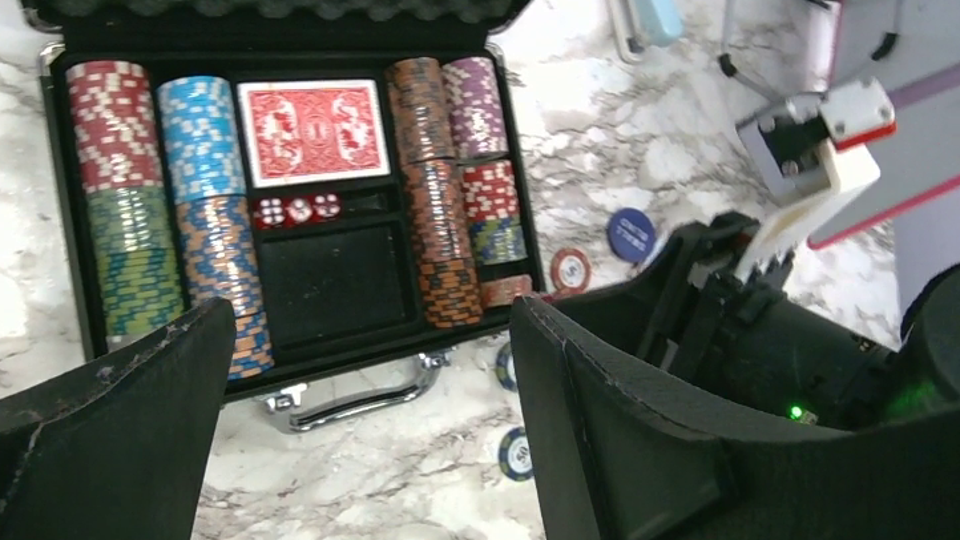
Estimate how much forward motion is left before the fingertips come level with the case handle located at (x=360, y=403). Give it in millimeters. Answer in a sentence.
Along where the gripper points, the separation between its tips and the case handle located at (x=360, y=403) is 78 mm.
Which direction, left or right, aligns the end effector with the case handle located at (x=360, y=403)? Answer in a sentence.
From the hand's current position, the case handle located at (x=360, y=403) is to the left.
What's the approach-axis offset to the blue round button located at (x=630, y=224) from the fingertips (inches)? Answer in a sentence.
The blue round button located at (x=630, y=224) lies ahead of the gripper tips, along the gripper axis, by 9.8 in.
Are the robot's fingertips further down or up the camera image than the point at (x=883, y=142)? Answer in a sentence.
The robot's fingertips are further down in the camera image.
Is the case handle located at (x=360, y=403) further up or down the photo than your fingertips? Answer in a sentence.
The case handle located at (x=360, y=403) is further down in the photo.
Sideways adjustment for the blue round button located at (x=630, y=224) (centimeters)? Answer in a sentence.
I need to move sideways to line up with the blue round button located at (x=630, y=224), and the move is 20.8 cm right.
